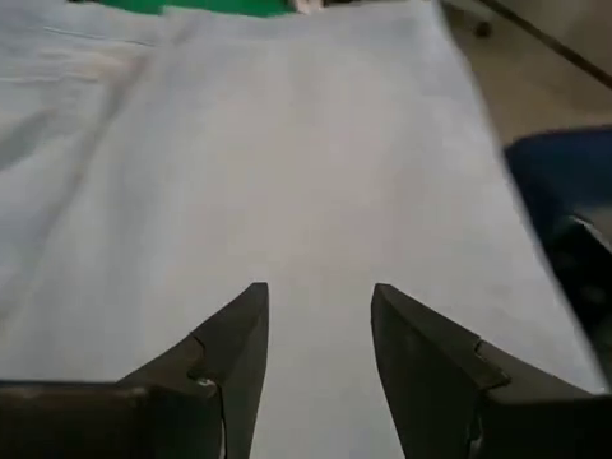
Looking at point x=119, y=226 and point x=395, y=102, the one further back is point x=395, y=102.
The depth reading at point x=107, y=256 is 0.196 meters.
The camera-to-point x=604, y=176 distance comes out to 0.492 meters.
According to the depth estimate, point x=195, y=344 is 0.070 meters from the camera.
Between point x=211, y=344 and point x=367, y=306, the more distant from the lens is point x=367, y=306.
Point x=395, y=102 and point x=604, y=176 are 0.339 meters apart.
